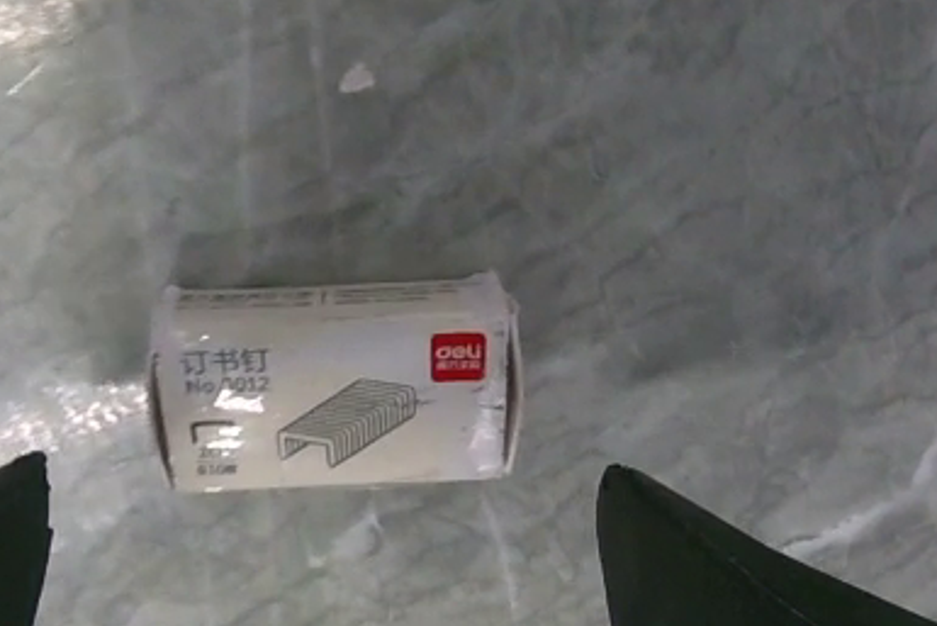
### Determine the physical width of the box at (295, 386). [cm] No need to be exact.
3cm

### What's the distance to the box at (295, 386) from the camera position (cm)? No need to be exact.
15cm

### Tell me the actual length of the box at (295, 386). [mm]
58mm

